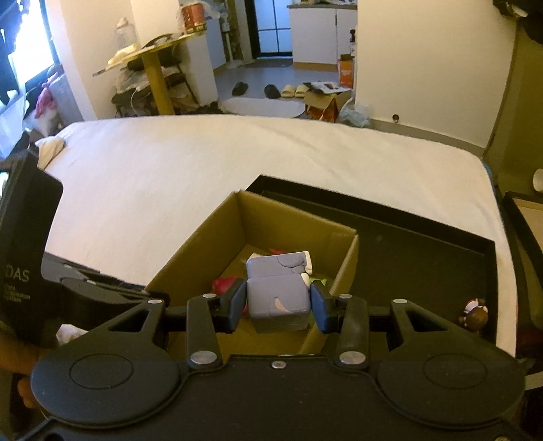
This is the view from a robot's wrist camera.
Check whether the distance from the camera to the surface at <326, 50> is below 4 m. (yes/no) Yes.
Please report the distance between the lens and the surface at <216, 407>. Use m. The estimated depth of the surface at <216, 407> from the camera is 0.040 m.
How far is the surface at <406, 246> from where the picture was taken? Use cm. The surface at <406, 246> lies at roughly 32.4 cm from the camera.
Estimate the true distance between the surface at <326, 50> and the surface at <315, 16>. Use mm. From the surface at <326, 50> to the surface at <315, 16> it is 370 mm.
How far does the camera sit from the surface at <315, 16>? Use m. The surface at <315, 16> is at a depth of 1.755 m.
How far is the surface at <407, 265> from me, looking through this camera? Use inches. The surface at <407, 265> sits 12.0 in from the camera.
